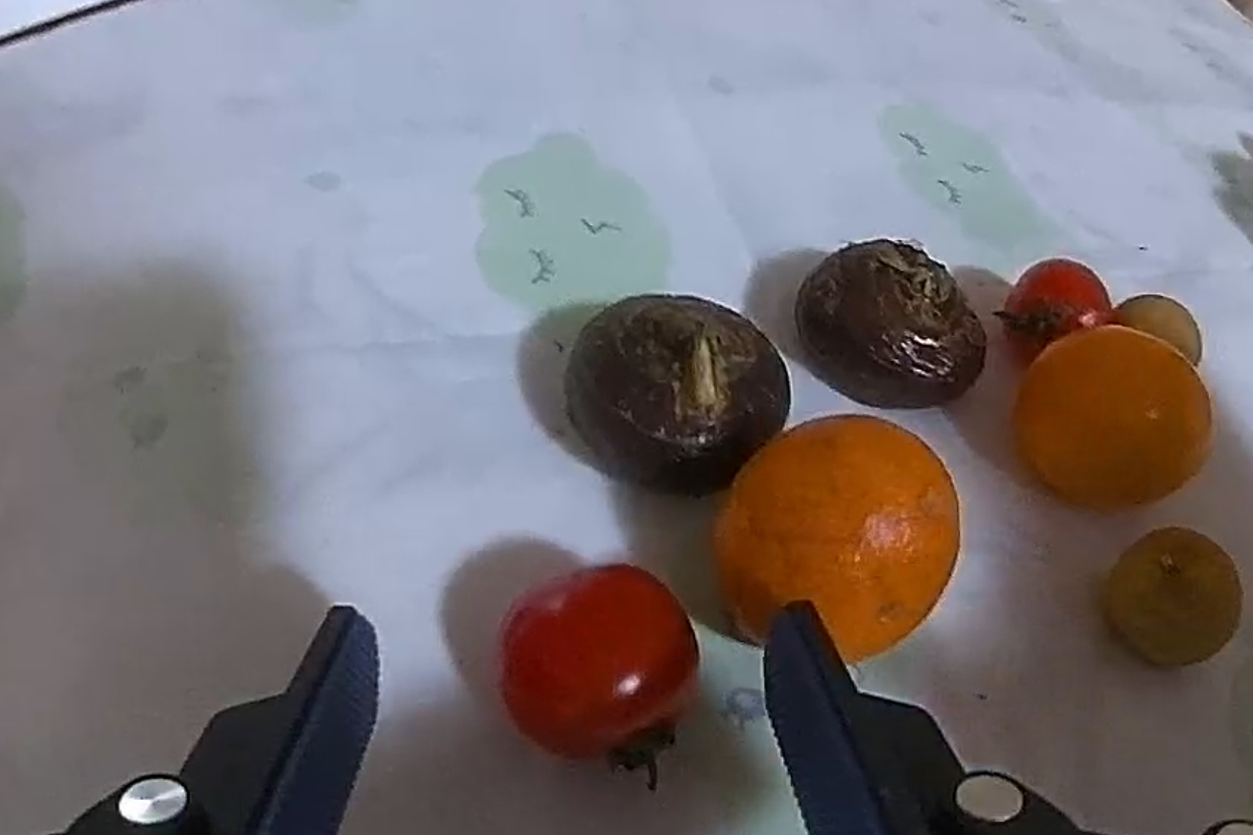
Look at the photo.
To avoid crossing, the arm entering from the image's left edge should take which object, the small red tomato located at <599, 653> or the small orange located at <1107, 407>?
1: the small red tomato 2: the small orange
1
Scanning this photo from top to bottom, which of the small red tomato located at <599, 653> or the small orange located at <1107, 407> do you reach last?
1: the small red tomato 2: the small orange
1
Suppose the lens faces north horizontally: is the small orange located at <1107, 407> more to the west or east of the image centre?
1: west 2: east
2
